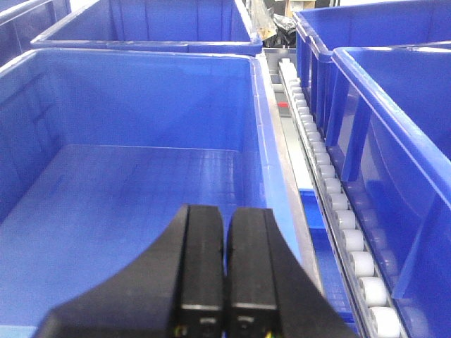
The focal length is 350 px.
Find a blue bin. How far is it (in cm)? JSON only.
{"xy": [192, 26], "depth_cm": 96.0}
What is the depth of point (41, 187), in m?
0.489
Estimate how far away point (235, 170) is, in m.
0.530
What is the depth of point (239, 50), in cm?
53.4
